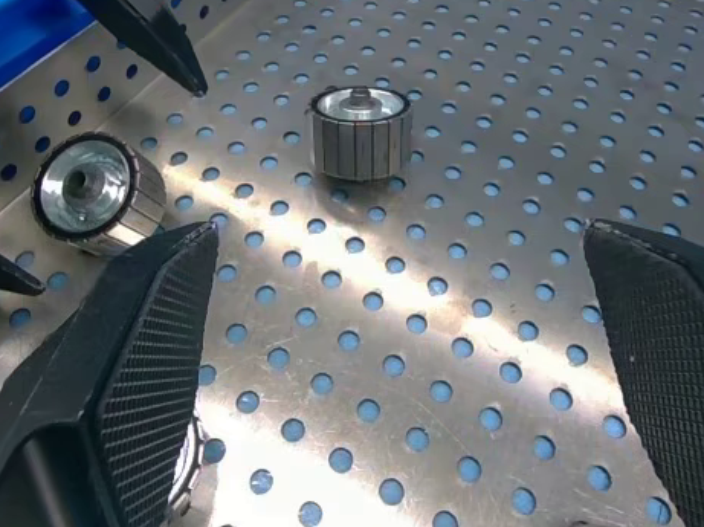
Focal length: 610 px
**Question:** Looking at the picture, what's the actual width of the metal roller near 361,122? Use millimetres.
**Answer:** 37

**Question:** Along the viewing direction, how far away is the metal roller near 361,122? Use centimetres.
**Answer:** 20.9

